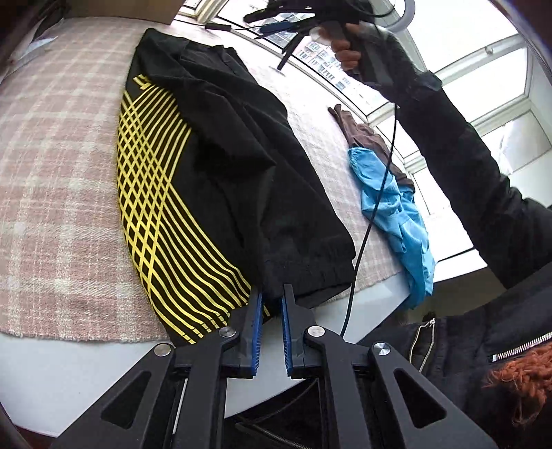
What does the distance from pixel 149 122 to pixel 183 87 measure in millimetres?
58

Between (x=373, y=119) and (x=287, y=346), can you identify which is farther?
(x=373, y=119)

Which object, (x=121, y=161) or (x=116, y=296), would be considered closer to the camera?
(x=116, y=296)

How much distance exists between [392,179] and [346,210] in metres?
0.196

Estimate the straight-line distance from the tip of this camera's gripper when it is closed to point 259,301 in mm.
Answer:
24

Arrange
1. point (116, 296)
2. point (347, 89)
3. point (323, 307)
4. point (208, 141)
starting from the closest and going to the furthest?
point (116, 296), point (208, 141), point (323, 307), point (347, 89)

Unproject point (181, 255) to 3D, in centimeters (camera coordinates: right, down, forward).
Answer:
(-6.1, 1.6, 13.2)

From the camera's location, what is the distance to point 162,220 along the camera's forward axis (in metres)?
0.131

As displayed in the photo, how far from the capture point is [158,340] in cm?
10.6

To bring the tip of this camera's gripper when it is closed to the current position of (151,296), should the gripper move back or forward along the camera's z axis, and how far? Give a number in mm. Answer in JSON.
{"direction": "back", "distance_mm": 21}

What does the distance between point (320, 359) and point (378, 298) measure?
11.38 inches

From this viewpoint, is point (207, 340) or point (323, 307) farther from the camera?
point (323, 307)

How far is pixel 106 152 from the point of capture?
0.117 m

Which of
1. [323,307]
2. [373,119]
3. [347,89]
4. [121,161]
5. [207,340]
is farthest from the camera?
[373,119]

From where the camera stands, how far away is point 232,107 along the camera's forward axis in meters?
0.173

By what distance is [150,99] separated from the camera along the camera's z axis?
14.8 centimetres

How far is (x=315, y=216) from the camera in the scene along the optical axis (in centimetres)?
19.6

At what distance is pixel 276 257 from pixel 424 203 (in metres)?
1.492

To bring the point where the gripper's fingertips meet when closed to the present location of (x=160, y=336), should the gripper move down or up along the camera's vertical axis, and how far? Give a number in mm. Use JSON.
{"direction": "down", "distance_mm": 31}

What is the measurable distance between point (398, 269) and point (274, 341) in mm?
376

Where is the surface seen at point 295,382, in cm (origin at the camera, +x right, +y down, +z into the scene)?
(2.1, 13.9, 15.8)

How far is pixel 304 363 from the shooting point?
0.211ft

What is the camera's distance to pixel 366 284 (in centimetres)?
28.9

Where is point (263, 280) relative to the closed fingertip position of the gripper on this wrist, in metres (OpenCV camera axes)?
(-0.006, -0.003, 0.005)

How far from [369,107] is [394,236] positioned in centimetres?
79.3

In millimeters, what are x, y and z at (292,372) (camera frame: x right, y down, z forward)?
(7, 50, 63)

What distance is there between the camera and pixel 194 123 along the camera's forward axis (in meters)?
0.166
